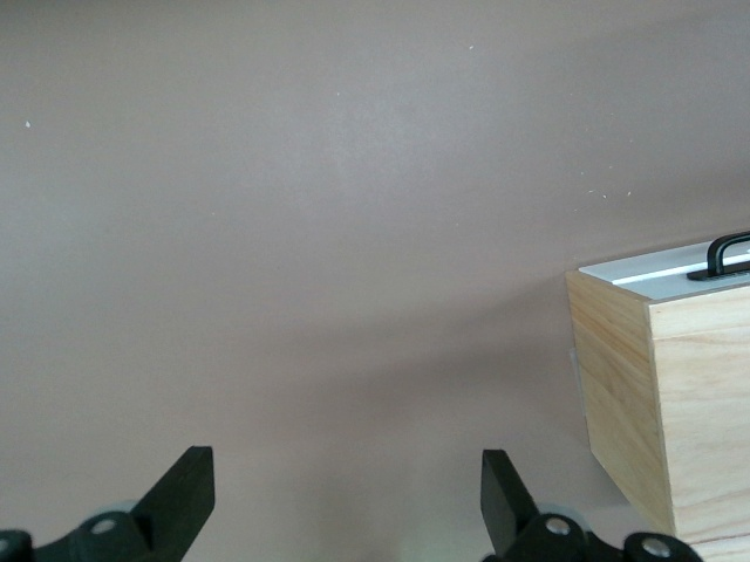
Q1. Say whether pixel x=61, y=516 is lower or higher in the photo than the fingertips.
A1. lower

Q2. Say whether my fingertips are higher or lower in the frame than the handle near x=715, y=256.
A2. lower

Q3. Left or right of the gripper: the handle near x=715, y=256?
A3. right

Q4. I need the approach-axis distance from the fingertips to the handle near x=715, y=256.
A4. ~272 millimetres

